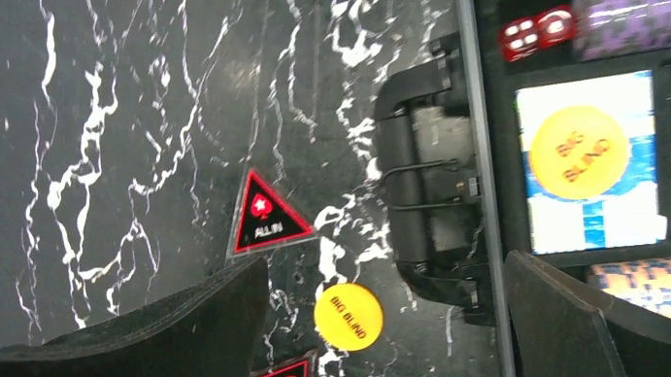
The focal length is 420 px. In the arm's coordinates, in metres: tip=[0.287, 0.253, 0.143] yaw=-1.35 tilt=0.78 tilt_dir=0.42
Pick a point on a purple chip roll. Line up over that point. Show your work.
Purple chip roll: pixel (645, 10)
Spot straight below the gripper: (421, 219)
Offset right in the image ≈ 0.108 m
Offset up in the image ≈ 0.105 m
Image right, in the arm's axes = (cos(yaw), sin(yaw)) = (cos(-1.35), sin(-1.35)) = (0.219, -0.976)
Image up, in the arm's axes = (-sin(yaw), cos(yaw)) = (0.976, 0.219)
Move = offset right × image right + offset up × image up = 0.108 × (0.219, -0.976) + 0.105 × (0.976, 0.219) = (0.126, -0.082) m
Goal = tip + move = (0.287, 0.253) + (0.126, -0.082) = (0.413, 0.171) m
Length of the move = √(0.126² + (-0.082)²) = 0.150 m
Lined up before moving (within 0.02 m)? 0.150 ≥ 0.02, so no
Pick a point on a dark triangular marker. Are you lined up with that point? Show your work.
Dark triangular marker: pixel (273, 225)
Spot straight below the gripper: (421, 219)
Offset right in the image ≈ -0.101 m
Offset up in the image ≈ -0.008 m
Image right, in the arm's axes = (cos(yaw), sin(yaw)) = (cos(-1.35), sin(-1.35)) = (0.219, -0.976)
Image up, in the arm's axes = (-sin(yaw), cos(yaw)) = (0.976, 0.219)
Move = offset right × image right + offset up × image up = -0.101 × (0.219, -0.976) + (-0.008) × (0.976, 0.219) = (-0.030, 0.097) m
Goal = tip + move = (0.287, 0.253) + (-0.030, 0.097) = (0.257, 0.350) m
Length of the move = √((-0.030)² + 0.097²) = 0.102 m
Lined up (within 0.02 m)? 0.102 ≥ 0.02, so no
